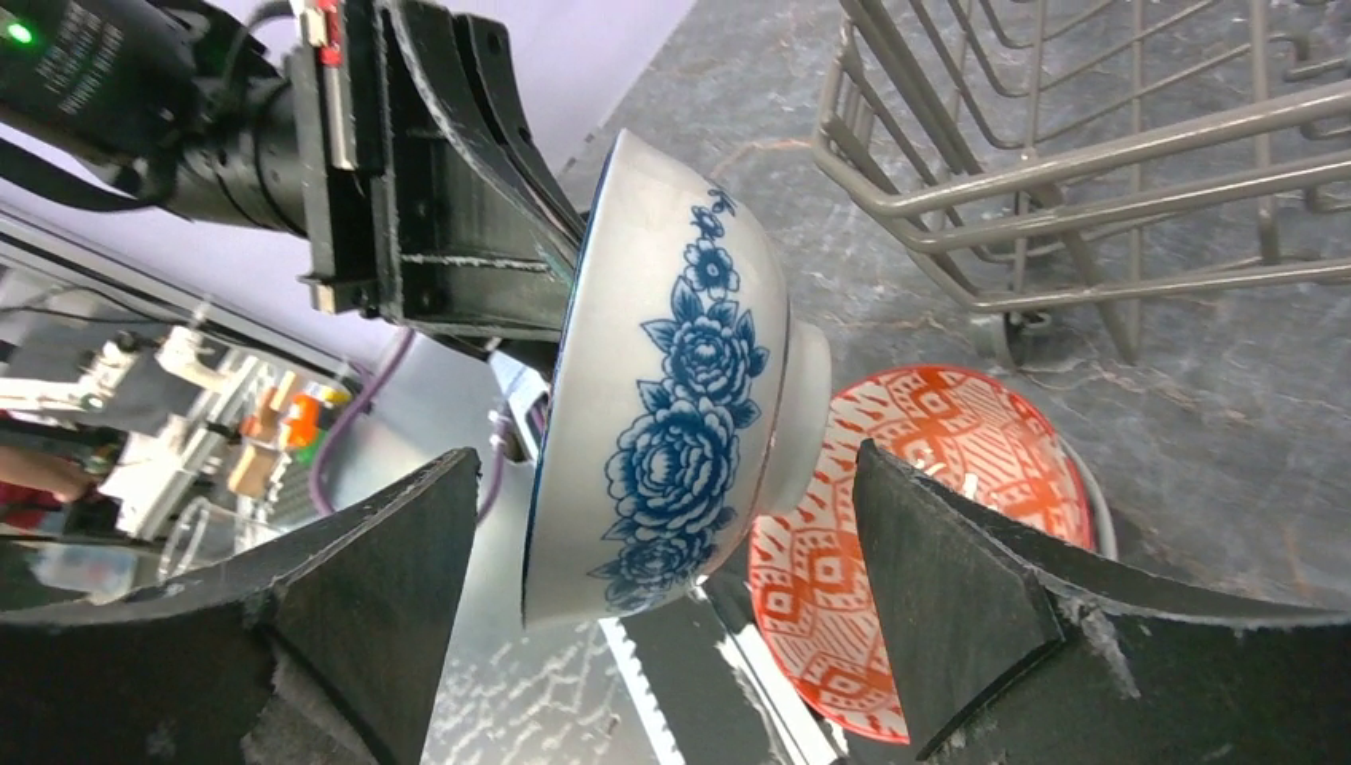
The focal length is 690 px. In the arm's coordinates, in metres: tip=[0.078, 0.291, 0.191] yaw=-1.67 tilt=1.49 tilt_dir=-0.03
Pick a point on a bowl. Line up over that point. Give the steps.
Bowl: at (692, 375)
Spot straight below the gripper: (973, 621)
Offset right in the picture ≈ 0.026 m (measured in the arm's xy plane; from this camera angle, the point appears left of the landing spot)
Offset up in the picture ≈ 0.000 m
Picture right, in the arm's axes = (cos(yaw), sin(yaw)) = (cos(-1.67), sin(-1.67)) = (-0.099, -0.995)
Picture up, in the arm's axes = (-sin(yaw), cos(yaw)) = (0.995, -0.099)
Move = offset right * picture right + offset up * picture up = 0.026 * (-0.099, -0.995) + 0.000 * (0.995, -0.099) = (-0.003, -0.026) m
Goal = tip + move = (0.078, 0.291) + (-0.003, -0.026) = (0.075, 0.265) m
Distance to move = sqrt((-0.003)^2 + (-0.026)^2) = 0.026 m
Already lined up (within 0.02 m)? 0.026 >= 0.02, so no
